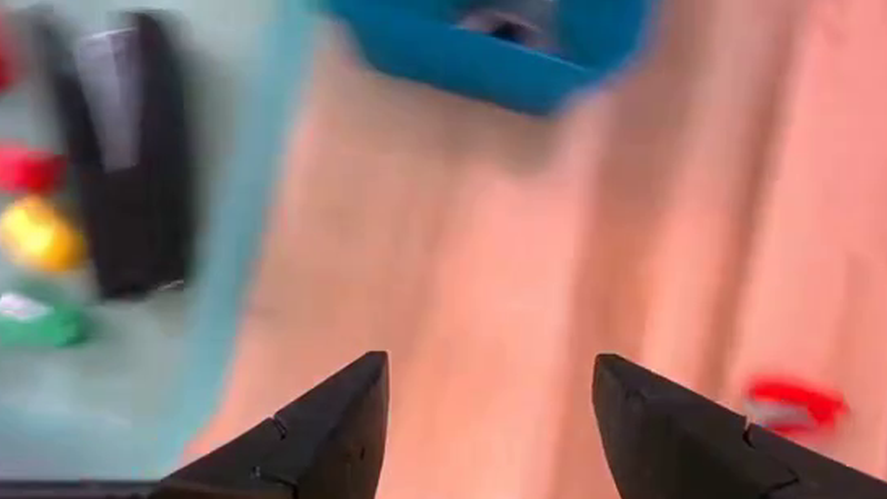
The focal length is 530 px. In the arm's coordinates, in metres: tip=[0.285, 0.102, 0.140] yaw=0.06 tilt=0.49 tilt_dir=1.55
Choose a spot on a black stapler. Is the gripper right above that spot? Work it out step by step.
Black stapler: pixel (129, 153)
Going straight down, the gripper lands at: (457, 379)
Offset right in the image ≈ -0.137 m
Offset up in the image ≈ 0.091 m
Image right, in the arm's axes = (cos(yaw), sin(yaw)) = (cos(0.06), sin(0.06)) = (0.998, 0.060)
Image up, in the arm's axes = (-sin(yaw), cos(yaw)) = (-0.060, 0.998)
Move = offset right × image right + offset up × image up = -0.137 × (0.998, 0.060) + 0.091 × (-0.060, 0.998) = (-0.142, 0.083) m
Target = tip + move = (0.285, 0.102) + (-0.142, 0.083) = (0.143, 0.185) m
Distance to move = √((-0.142)² + 0.083²) = 0.164 m
Lined up (within 0.02 m)? 0.164 ≥ 0.02, so no
